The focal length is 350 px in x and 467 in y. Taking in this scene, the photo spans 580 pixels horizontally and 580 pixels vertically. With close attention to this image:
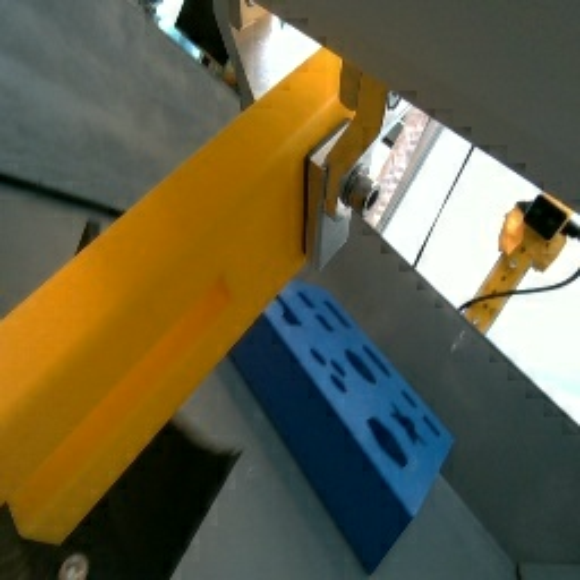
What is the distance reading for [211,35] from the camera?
3.290 m

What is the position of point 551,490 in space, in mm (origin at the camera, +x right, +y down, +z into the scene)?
(328, 184, 429)

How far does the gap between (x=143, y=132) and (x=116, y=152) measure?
0.162ft

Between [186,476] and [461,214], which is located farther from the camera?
[461,214]

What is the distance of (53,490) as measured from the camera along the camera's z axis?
0.328ft

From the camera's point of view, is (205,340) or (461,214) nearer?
(205,340)

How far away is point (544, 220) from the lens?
1.588ft

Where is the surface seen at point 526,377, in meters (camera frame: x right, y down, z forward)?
(0.320, 0.086, 0.460)

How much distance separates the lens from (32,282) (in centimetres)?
24.1

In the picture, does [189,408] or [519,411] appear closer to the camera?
[189,408]

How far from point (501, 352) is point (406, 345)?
12.3 cm

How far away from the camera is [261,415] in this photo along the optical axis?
0.307 meters

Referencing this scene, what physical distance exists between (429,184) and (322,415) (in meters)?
0.431

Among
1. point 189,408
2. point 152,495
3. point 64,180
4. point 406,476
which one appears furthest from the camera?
point 64,180

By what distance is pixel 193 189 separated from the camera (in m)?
0.104

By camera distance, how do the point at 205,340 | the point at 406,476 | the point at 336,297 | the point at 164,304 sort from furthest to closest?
the point at 336,297 > the point at 406,476 > the point at 205,340 > the point at 164,304

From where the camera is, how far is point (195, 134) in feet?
1.655

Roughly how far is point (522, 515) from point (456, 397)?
4.91 inches

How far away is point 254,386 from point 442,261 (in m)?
0.399

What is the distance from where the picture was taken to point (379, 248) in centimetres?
55.9

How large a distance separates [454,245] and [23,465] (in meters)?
0.601

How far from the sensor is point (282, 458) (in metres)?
0.284

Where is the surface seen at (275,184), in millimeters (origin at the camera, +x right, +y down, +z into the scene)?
(-3, -25, 111)
